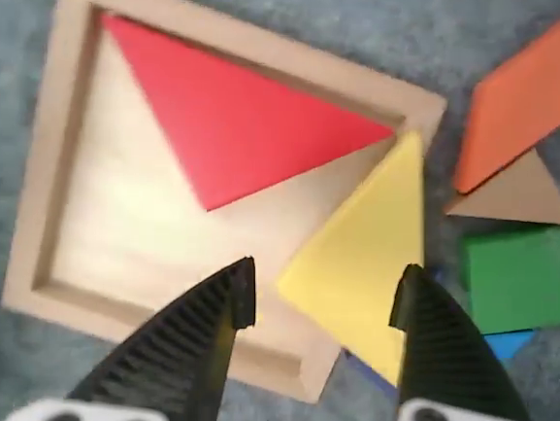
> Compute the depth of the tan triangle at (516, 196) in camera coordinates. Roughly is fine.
roughly 6 inches
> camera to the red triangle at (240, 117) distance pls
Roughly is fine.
roughly 6 inches
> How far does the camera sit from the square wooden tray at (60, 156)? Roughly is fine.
roughly 6 inches
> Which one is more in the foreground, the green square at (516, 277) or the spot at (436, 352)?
the spot at (436, 352)
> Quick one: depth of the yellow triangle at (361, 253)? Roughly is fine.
roughly 6 inches
